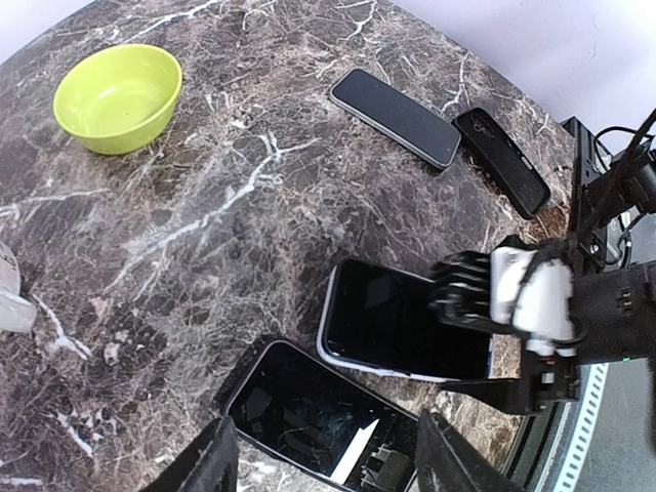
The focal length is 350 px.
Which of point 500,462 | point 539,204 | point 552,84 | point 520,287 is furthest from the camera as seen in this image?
point 552,84

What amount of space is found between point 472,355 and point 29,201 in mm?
392

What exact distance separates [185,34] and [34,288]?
31.7 centimetres

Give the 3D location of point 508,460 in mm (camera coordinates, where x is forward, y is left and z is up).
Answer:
(250, -174, -196)

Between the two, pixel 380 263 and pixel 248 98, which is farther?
pixel 248 98

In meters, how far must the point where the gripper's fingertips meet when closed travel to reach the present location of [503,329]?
0.103

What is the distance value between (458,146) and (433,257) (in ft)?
0.500

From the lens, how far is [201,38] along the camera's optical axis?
34.2 centimetres

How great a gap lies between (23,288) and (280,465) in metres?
0.239

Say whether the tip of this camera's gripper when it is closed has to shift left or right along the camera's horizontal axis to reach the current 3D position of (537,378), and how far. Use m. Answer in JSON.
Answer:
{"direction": "right", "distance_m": 0.123}

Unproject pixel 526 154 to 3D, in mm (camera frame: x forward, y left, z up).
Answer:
(407, -278, 126)

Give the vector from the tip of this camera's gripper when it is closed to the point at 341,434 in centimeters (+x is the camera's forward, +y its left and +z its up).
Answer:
(12.9, -1.3, -7.6)

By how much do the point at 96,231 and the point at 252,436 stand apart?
19.3 centimetres

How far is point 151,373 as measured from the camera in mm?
215

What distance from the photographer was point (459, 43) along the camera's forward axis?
20.84 inches

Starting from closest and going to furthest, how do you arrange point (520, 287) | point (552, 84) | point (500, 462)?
point (520, 287) < point (500, 462) < point (552, 84)

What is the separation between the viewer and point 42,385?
18.7 centimetres

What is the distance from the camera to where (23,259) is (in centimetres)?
21.4

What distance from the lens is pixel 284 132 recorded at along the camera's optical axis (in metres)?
0.316

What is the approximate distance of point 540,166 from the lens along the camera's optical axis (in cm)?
40.7

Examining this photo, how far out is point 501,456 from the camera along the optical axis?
9.85 inches

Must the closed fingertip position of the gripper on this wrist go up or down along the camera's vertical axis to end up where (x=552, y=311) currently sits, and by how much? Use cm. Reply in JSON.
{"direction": "up", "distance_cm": 1.9}

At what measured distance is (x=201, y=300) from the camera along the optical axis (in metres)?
0.244

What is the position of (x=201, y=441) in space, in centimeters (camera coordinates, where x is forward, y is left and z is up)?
(7.5, 2.9, -4.8)

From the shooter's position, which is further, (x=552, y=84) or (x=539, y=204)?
(x=552, y=84)

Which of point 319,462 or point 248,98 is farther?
point 248,98

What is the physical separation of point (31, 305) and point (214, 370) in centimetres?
13.7
